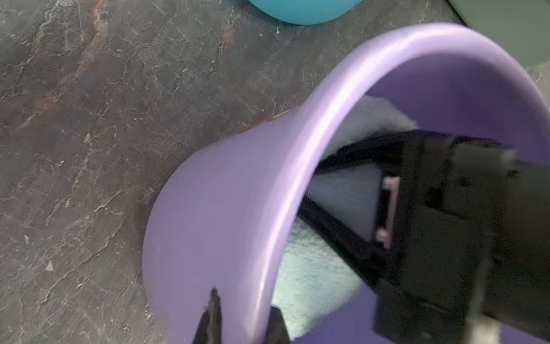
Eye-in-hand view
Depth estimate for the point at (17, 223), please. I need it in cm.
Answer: 22.6 cm
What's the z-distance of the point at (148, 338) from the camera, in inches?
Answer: 10.0 in
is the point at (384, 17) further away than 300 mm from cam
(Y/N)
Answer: Y
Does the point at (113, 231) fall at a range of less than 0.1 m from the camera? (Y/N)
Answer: N
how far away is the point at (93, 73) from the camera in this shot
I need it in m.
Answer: 0.259 m
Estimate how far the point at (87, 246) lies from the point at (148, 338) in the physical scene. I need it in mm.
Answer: 78 mm
